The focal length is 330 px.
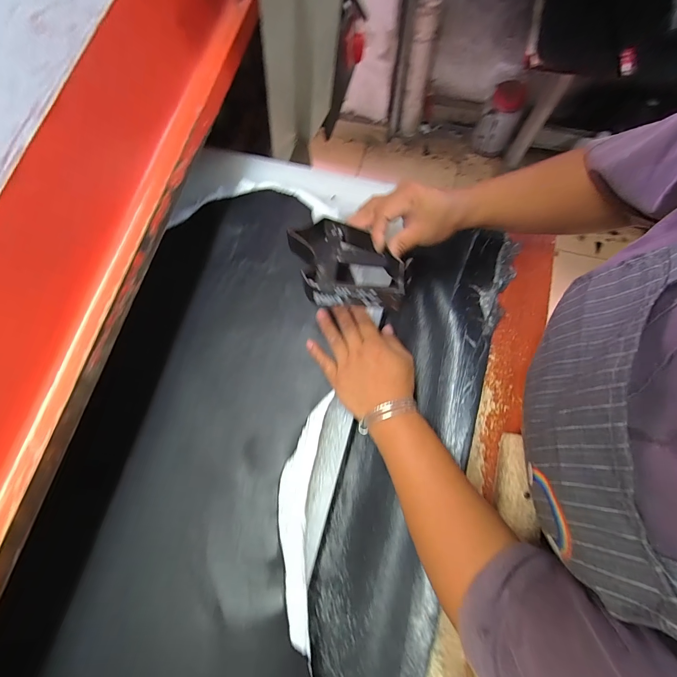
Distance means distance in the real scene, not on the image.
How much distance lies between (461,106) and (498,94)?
0.21 meters

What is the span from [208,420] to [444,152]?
180.1 cm

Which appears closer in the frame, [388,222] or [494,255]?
[388,222]

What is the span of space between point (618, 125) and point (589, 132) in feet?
0.29

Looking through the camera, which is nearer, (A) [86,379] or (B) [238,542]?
(A) [86,379]

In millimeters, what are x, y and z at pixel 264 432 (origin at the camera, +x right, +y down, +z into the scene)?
(-91, 114, 403)

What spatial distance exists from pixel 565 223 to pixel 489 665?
0.43 m

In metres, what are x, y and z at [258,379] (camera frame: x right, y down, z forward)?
(-0.102, 0.051, 0.418)

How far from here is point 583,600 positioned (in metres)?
0.21

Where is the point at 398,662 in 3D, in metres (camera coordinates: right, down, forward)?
(0.065, 0.350, 0.356)

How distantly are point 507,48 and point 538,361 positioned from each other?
66.90 inches

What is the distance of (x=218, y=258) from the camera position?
475 millimetres

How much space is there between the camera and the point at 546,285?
1.489 feet

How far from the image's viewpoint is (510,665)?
21.9 cm

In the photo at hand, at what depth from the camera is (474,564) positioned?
26.6 centimetres

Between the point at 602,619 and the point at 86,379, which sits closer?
the point at 602,619

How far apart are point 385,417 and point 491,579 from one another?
156 mm

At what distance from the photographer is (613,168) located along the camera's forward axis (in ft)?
1.01

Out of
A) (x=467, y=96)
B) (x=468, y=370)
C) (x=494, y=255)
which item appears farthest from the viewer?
(x=467, y=96)

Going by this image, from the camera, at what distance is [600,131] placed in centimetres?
131.0

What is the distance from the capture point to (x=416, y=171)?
1.69 meters

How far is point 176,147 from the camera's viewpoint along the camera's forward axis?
350mm

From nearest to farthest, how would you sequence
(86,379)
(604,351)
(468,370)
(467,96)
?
(604,351)
(86,379)
(468,370)
(467,96)
